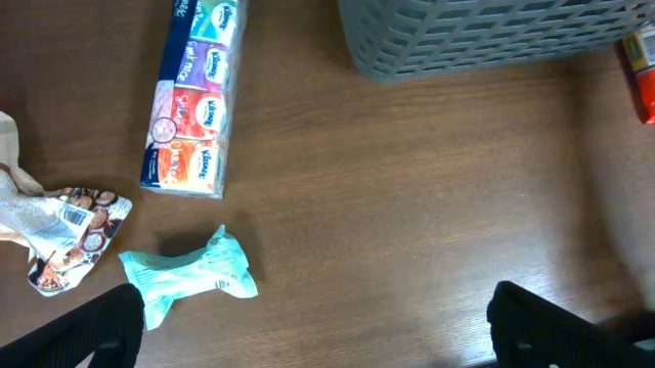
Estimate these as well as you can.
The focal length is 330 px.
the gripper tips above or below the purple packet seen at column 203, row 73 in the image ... Below.
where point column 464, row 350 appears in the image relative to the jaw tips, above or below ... Below.
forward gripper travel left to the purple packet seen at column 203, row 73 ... 29.3cm.
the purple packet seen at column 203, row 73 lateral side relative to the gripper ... Left.
